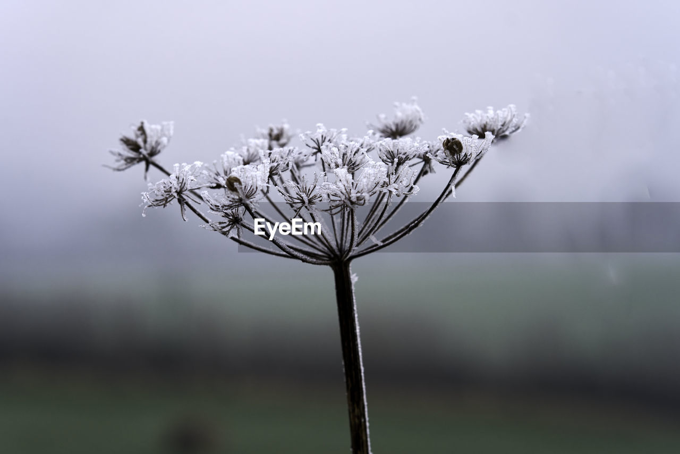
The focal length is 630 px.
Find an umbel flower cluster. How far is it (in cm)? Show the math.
Position in the image: (318, 177)
Edge pixels: (145, 194), (522, 126)
Size in the image = sqrt((522 - 145)**2 + (194 - 126)**2) = 383 px
True size ~ 10.0 cm
Distance from the camera = focal length * true size / size in the image = 630 * 10.0 / 383 = 16.4 cm
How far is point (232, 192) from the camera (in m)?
0.149
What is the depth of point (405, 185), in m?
0.153
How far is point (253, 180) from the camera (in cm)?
14.8
